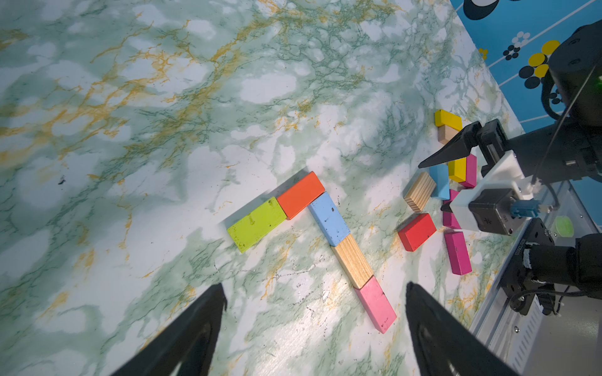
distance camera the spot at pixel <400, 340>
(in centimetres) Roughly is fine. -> 29
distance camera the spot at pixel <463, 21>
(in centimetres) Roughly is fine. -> 57
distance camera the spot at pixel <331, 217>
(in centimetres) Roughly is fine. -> 27
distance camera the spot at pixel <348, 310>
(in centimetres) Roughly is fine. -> 27
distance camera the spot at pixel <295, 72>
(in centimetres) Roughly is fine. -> 31
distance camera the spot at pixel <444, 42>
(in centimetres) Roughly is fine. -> 48
